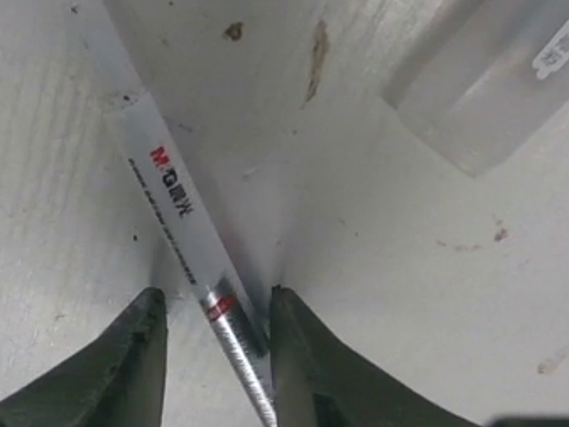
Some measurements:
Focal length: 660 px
### how far is the black-tipped white pen at (x=139, y=129) in front of gripper along the direction its pointing
1.3 centimeters.

### How far is the black-tipped white pen at (x=139, y=129) laterally from where the fingertips are?
Left by 1.5 centimeters.

